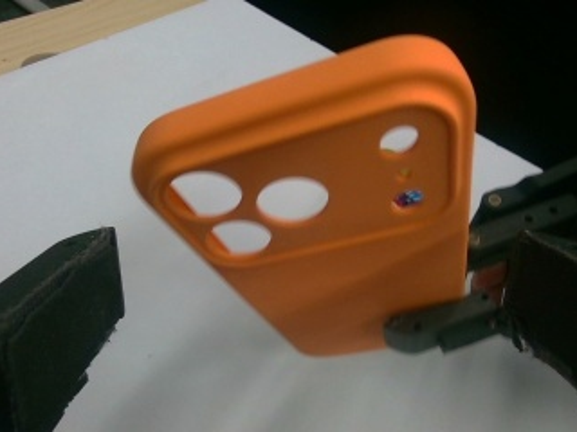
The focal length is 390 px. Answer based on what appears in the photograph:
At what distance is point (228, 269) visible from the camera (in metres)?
0.125

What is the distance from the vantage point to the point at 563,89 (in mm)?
658

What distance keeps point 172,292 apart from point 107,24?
1.131 feet

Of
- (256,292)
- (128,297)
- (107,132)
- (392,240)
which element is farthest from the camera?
(107,132)

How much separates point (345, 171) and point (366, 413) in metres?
0.176

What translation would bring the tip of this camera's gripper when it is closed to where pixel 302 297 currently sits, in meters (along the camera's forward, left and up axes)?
(0.029, 0.002, -0.023)

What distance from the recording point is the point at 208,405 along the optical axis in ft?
0.651

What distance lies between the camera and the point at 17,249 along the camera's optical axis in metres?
0.219

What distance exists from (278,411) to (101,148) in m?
0.217

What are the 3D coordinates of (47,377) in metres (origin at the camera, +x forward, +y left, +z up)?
(0.062, 0.039, -0.026)

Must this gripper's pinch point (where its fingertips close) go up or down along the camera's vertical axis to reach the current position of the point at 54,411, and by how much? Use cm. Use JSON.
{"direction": "down", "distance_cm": 2.7}

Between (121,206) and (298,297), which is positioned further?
(121,206)

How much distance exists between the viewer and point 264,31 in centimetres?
45.9

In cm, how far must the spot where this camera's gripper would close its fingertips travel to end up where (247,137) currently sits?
3.8

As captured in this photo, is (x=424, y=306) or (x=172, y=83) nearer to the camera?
(x=424, y=306)

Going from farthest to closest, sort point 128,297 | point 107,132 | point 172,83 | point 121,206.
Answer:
1. point 172,83
2. point 107,132
3. point 121,206
4. point 128,297

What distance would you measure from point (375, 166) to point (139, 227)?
7.73 inches

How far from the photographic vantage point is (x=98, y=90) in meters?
0.319

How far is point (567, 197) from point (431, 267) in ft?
0.254

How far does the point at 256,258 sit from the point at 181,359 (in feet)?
0.382

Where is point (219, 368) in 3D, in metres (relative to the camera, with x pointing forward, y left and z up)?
(0.212, 0.038, -0.083)

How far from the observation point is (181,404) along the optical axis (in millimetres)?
195

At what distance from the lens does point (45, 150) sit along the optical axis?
268 millimetres

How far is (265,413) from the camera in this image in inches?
8.05

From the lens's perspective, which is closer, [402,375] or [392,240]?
[392,240]

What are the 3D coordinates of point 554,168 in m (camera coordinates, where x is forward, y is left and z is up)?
(0.167, -0.112, 0.020)

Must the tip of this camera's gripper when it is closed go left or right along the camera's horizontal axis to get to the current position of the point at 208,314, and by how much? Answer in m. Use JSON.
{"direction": "left", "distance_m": 0.054}
